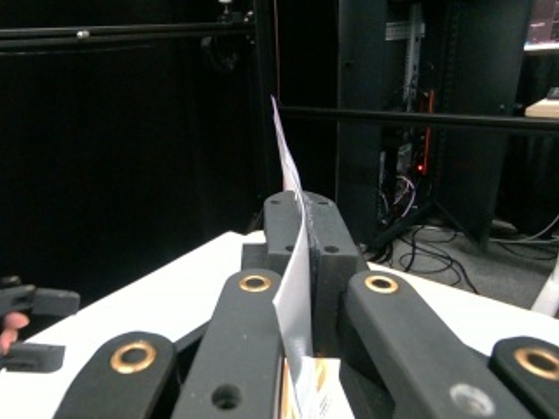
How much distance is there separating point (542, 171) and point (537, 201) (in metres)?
0.150

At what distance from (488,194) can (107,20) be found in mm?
1511

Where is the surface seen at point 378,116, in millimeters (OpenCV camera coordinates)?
(300, -285, 1174)

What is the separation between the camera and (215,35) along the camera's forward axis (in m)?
1.297

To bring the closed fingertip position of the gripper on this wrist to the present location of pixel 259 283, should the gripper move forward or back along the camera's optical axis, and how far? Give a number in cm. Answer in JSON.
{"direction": "back", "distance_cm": 3.6}

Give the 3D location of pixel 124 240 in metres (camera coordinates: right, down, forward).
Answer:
(-0.523, 0.104, 1.255)

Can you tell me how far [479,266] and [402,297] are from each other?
6.287 ft

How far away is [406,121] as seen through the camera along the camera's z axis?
44.17 inches

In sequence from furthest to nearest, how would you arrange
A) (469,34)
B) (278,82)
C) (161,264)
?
1. (469,34)
2. (278,82)
3. (161,264)

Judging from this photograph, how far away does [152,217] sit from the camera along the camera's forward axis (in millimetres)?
1319

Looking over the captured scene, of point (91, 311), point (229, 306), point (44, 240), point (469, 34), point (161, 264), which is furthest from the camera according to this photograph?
point (469, 34)

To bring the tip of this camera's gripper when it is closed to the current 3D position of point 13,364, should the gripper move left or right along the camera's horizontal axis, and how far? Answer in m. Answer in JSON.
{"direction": "left", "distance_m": 0.205}

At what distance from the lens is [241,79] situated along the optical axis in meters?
1.481

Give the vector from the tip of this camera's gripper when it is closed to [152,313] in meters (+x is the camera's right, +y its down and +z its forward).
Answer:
(-0.174, 0.131, 0.387)

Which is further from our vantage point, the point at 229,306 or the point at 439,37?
the point at 439,37

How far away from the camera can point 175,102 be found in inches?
50.86

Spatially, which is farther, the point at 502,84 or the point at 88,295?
the point at 502,84

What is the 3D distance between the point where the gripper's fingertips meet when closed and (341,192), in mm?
1533

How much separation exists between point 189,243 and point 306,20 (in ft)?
3.091

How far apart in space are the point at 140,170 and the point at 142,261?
324mm

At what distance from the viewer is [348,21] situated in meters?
1.389

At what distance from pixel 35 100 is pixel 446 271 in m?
1.691

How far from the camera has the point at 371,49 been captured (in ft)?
5.005

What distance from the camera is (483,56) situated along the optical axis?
5.109ft

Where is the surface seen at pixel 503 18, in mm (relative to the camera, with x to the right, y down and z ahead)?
(816, -697, 1414)

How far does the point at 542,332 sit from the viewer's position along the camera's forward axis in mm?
441

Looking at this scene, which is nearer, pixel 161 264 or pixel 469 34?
pixel 161 264
